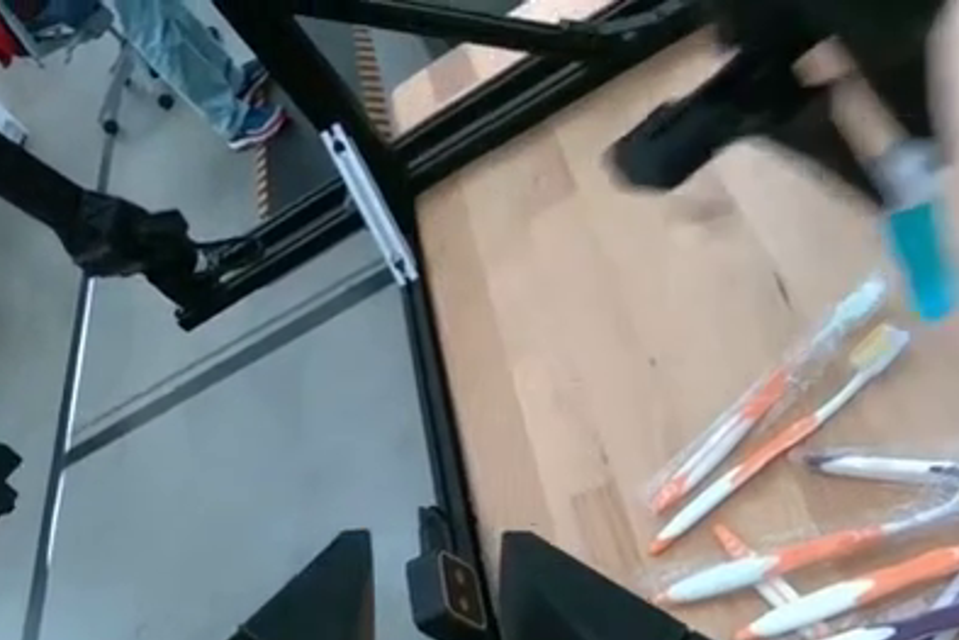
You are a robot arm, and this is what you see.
> Need the left-right offset of the blue tube near x=916, y=242 wrt the fingertips. (Unit: cm)
That's 23.5 cm right.
> How much approach distance remains between the fingertips and the blue tube near x=916, y=242, in cm?
That'd be 26.4 cm.
> To line the tool tip up with the blue tube near x=916, y=242, do you move up or down in the image?
I'd say up.
